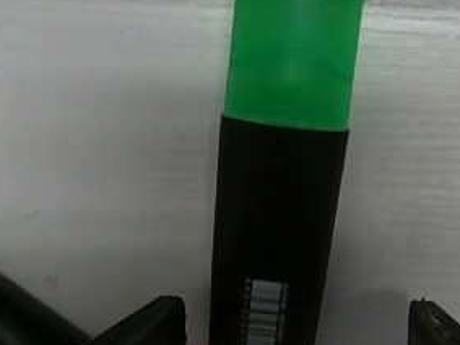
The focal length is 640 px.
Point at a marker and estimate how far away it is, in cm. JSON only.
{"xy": [298, 8], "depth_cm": 12.4}
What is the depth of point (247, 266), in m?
0.142
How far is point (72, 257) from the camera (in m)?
0.155
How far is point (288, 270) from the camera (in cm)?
14.2
